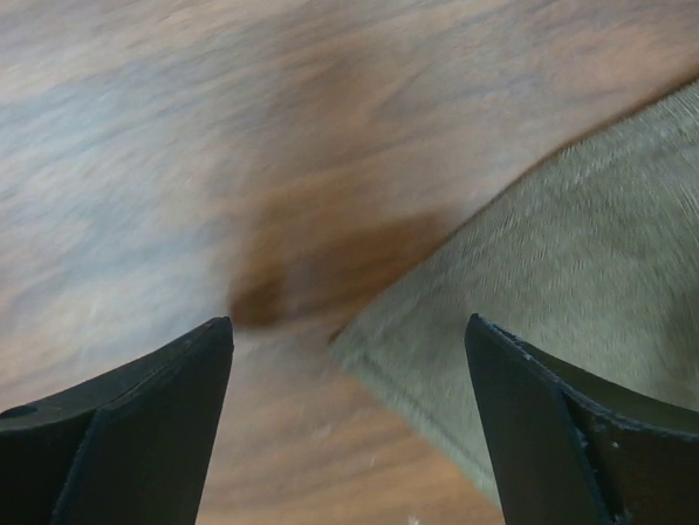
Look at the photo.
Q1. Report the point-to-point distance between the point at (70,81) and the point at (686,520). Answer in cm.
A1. Approximately 15.7 cm.

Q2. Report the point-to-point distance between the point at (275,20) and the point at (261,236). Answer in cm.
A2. Approximately 6.0 cm.

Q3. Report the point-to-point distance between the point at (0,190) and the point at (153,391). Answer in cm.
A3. Approximately 9.1 cm.

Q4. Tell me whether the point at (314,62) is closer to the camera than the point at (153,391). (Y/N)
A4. N

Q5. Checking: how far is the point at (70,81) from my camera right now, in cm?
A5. About 12.4 cm.

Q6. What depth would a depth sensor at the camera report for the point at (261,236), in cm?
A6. Approximately 14.3 cm.

